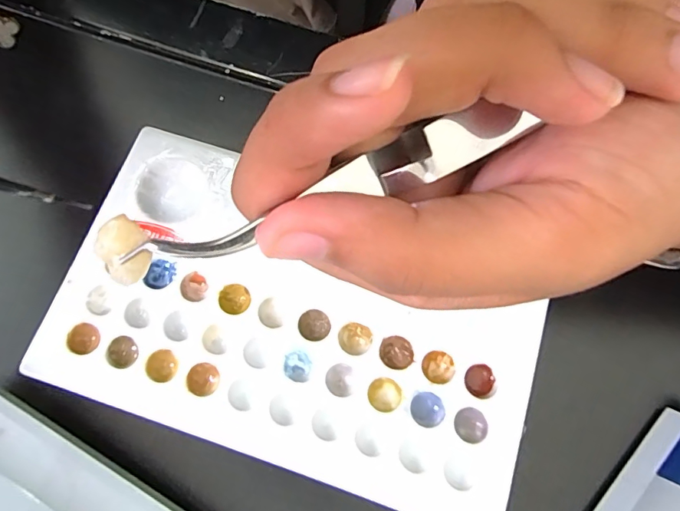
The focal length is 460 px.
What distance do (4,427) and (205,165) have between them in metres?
0.100

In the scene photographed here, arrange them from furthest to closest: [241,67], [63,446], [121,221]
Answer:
1. [241,67]
2. [121,221]
3. [63,446]

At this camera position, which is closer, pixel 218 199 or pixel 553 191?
pixel 553 191

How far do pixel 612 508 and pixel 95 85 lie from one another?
0.980 feet

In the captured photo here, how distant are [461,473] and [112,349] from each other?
11.3 centimetres

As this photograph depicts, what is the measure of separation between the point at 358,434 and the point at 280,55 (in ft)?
0.480

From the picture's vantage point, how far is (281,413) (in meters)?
0.140

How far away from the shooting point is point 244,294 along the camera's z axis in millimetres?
149

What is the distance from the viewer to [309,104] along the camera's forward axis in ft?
0.221

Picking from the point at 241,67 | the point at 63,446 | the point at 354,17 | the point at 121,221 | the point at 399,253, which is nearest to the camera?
the point at 399,253

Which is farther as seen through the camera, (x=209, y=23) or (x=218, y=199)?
(x=209, y=23)

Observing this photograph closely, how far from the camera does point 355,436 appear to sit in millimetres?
139

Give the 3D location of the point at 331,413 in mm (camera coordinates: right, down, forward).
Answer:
(-3, 48, 140)

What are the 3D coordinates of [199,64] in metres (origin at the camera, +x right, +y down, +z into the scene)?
(-0.058, -0.079, 0.187)

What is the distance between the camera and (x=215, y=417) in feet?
0.456

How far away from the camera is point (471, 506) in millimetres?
133

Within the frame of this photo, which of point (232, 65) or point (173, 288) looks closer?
point (173, 288)

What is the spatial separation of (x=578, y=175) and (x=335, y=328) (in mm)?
89

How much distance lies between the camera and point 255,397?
141mm

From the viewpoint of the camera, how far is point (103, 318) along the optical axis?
0.479 feet

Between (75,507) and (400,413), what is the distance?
0.095 m

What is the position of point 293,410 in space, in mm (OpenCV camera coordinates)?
(-14, 47, 140)

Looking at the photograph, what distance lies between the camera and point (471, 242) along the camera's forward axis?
76mm
